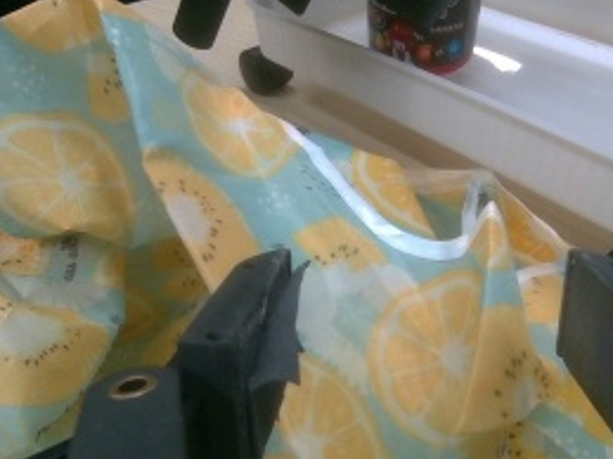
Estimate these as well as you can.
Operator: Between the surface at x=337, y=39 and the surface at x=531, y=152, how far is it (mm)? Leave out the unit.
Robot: 136
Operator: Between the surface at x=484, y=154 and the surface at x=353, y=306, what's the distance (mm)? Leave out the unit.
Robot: 142
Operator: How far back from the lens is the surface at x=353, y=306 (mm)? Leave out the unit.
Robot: 152
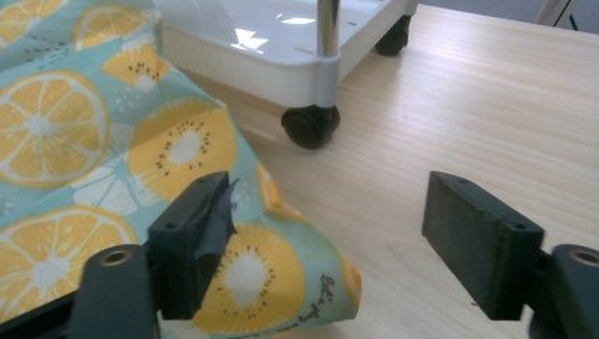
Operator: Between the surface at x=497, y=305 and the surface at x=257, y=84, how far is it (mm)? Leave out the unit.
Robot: 185
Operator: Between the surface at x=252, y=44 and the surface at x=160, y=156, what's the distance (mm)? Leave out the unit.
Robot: 166
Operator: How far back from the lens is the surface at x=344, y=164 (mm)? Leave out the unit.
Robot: 229
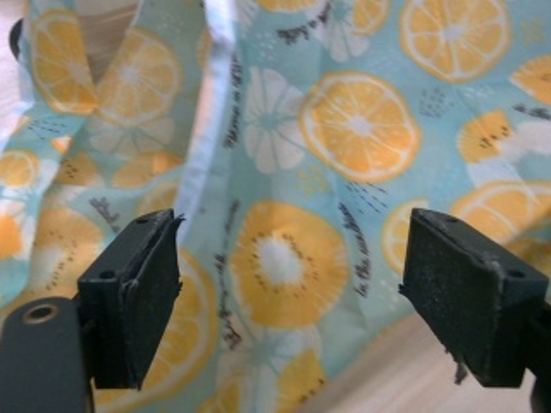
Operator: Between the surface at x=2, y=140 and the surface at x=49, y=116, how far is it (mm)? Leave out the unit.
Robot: 27
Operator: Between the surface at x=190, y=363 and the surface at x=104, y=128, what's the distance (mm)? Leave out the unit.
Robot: 139
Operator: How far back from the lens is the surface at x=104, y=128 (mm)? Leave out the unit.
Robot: 211
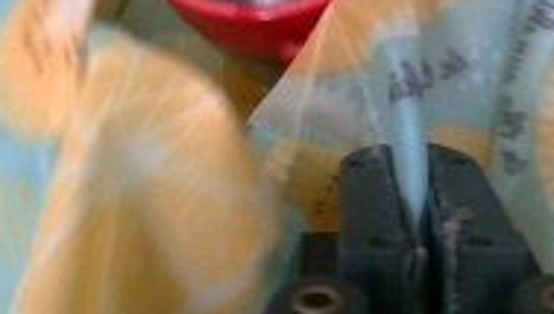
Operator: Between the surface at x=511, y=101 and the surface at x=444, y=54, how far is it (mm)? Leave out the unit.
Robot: 12
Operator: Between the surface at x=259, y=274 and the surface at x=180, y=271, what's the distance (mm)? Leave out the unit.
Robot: 11
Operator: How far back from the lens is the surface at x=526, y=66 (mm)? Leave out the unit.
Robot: 88
